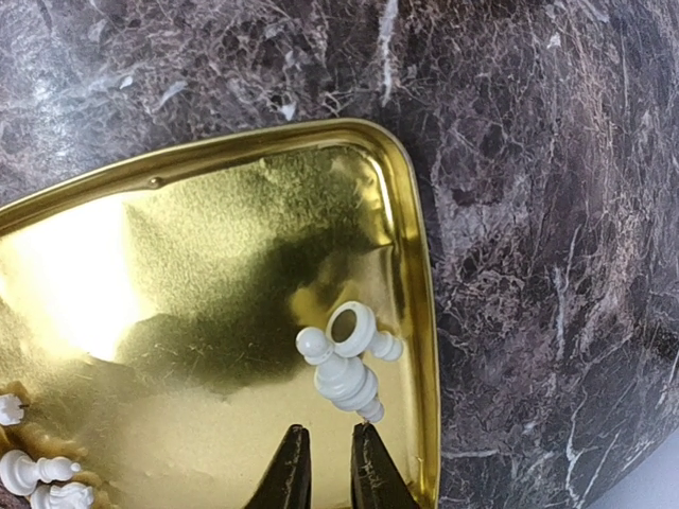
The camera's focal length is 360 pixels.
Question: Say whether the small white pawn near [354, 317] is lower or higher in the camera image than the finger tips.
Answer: higher

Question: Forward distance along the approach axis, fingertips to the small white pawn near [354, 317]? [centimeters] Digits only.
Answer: 2

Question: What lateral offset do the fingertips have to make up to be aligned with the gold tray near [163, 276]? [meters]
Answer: left 0.05

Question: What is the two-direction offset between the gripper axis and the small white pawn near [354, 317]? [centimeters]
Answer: right 1, then up 3

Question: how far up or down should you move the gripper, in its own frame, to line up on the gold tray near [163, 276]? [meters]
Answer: up 0.04

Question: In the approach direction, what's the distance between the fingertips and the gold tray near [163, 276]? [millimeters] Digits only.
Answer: 18

